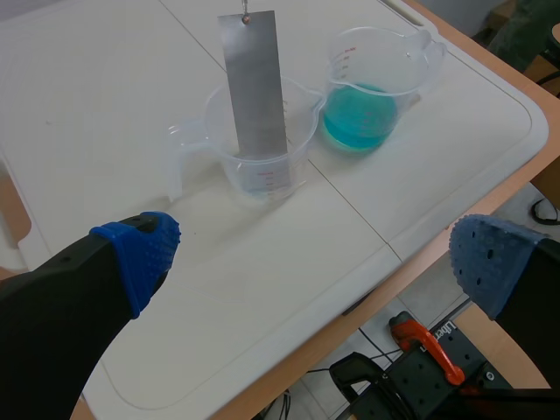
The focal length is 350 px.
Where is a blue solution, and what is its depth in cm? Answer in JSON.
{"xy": [360, 118], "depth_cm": 33.1}
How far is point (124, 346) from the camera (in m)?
0.268
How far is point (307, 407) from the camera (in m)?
0.955
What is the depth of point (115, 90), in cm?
39.1
